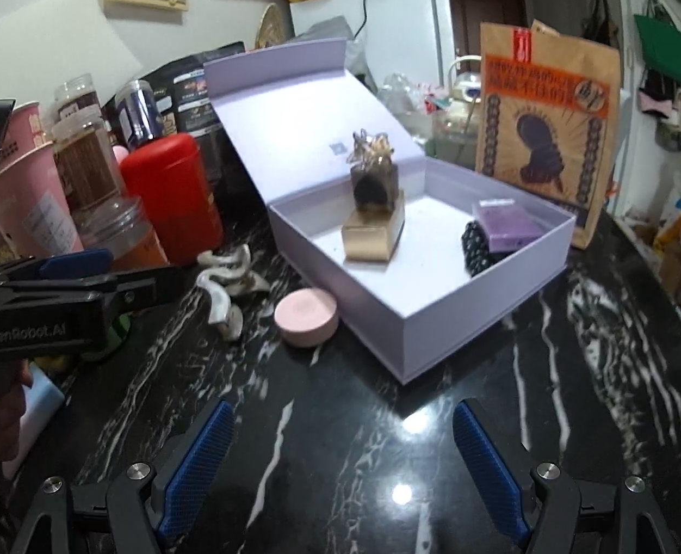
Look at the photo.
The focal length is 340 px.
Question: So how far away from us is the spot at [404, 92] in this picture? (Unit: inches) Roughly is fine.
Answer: 20 inches

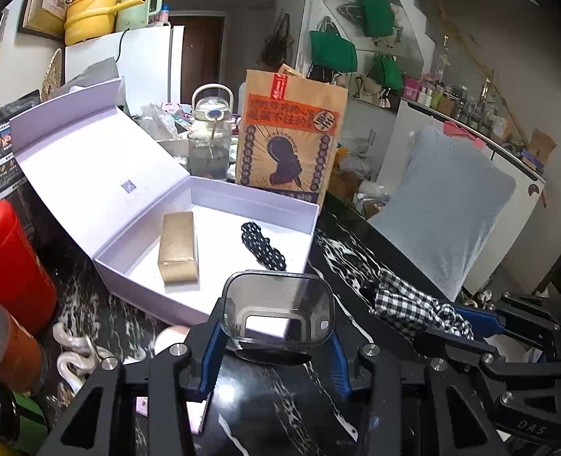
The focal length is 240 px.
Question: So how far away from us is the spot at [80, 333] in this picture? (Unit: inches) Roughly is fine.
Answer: 7 inches

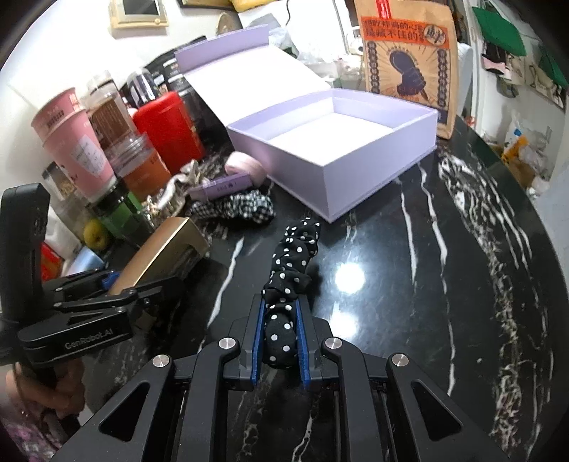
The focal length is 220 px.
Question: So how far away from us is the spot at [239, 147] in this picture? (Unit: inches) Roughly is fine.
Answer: 12 inches

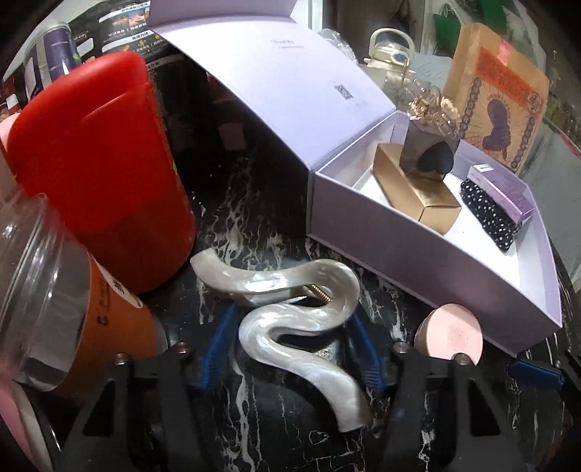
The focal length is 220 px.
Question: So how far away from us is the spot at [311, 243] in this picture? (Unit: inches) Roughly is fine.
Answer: 7 inches

